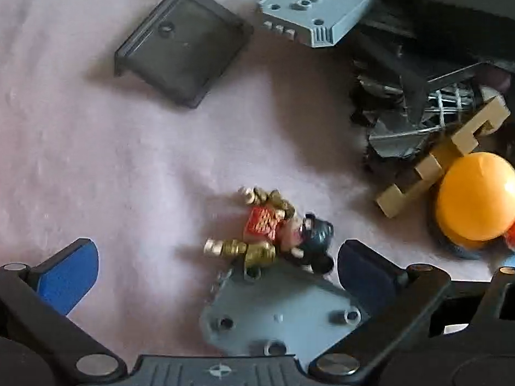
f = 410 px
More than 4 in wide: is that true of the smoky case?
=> No.
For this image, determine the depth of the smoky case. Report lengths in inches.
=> 8.2
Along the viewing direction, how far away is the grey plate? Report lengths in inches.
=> 6.1
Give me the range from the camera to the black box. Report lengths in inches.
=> 5.9
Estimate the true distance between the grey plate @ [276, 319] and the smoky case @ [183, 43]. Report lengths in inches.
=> 5.6
